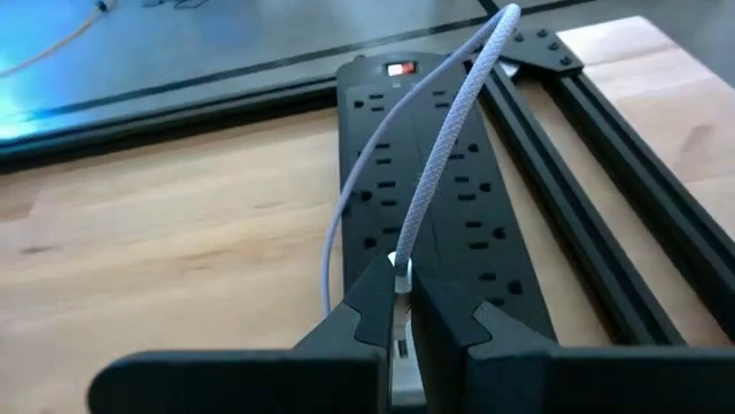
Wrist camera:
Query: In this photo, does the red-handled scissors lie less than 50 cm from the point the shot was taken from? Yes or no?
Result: Not in this picture.
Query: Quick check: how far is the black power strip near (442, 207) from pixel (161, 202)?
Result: 21 cm.
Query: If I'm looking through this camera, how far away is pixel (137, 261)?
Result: 26 cm.
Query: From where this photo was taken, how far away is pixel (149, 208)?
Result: 28 cm.
